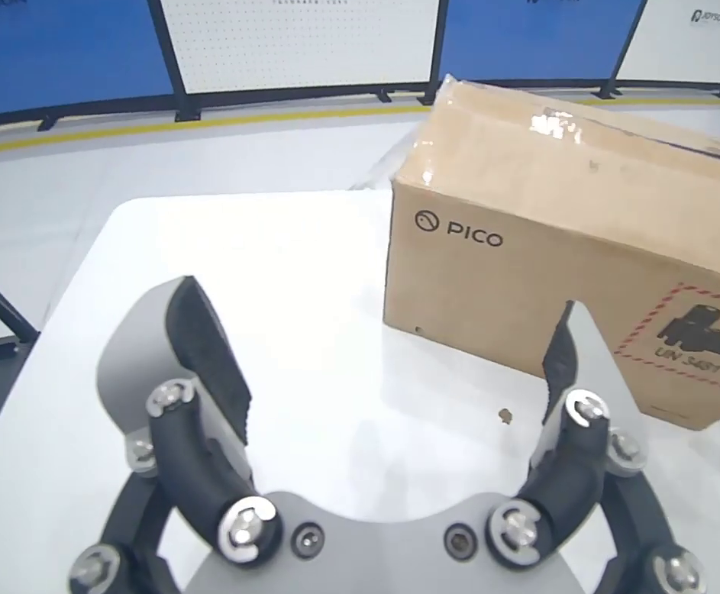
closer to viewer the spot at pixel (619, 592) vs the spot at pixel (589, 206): The spot at pixel (619, 592)
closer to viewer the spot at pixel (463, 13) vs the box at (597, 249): The box at (597, 249)
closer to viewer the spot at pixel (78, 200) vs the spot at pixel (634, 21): The spot at pixel (78, 200)
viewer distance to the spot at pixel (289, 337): 361 mm
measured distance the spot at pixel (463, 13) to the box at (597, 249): 2410 mm
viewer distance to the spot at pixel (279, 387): 326 mm
